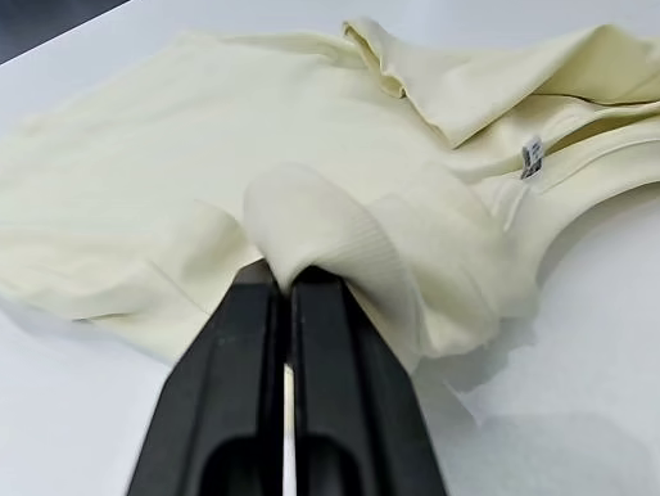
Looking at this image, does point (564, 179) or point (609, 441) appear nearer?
point (609, 441)

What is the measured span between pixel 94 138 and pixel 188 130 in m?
0.078

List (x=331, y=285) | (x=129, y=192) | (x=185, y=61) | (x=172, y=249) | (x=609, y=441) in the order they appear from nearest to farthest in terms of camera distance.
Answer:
1. (x=331, y=285)
2. (x=609, y=441)
3. (x=172, y=249)
4. (x=129, y=192)
5. (x=185, y=61)

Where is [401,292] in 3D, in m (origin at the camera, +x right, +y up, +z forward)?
(0.015, -0.009, 0.083)

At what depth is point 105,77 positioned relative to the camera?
1.301 feet

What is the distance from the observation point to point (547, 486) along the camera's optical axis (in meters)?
0.118

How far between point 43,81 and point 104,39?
0.113 metres

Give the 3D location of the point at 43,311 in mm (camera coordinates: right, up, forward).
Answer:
(-143, -32, 188)

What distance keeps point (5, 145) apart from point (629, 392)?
1.401 ft

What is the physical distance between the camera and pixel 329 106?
28.6 centimetres

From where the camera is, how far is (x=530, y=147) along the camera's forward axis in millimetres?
190

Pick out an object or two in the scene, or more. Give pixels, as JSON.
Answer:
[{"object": "cloth", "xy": [317, 208]}]

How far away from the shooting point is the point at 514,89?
0.700 ft

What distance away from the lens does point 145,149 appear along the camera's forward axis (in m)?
0.281

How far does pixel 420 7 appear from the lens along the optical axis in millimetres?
432

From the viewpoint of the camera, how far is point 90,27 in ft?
1.735

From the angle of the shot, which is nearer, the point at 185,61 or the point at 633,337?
the point at 633,337

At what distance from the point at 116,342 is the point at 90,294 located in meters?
0.025
